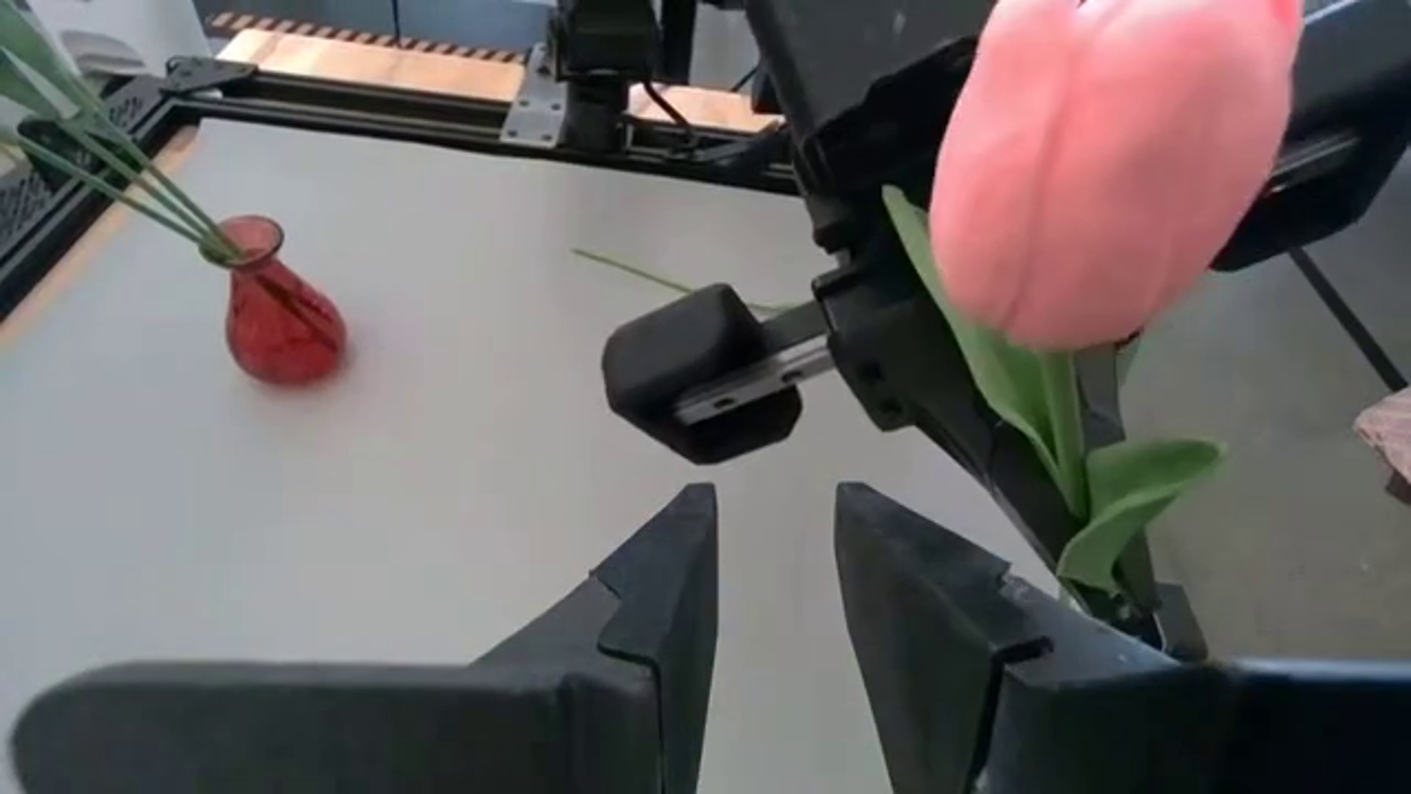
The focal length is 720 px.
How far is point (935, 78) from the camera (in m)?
0.132
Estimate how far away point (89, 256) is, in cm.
51.1
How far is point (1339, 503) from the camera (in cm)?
164.5
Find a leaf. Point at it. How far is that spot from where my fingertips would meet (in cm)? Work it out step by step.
Where the fingertips would meet: at (777, 528), depth ≈ 11.0 cm
Leaf: at (1143, 473), depth ≈ 14.3 cm
Forward = object depth − fingertip depth = 14.3 − 11.0 = 3.3 cm
Right of the fingertips ≈ 7.7 cm
Down from the fingertips ≈ -0.5 cm
Total distance = √(forward² + right² + down²) = √(3.3² + 7.7² + (-0.5)²) = 8.4 cm
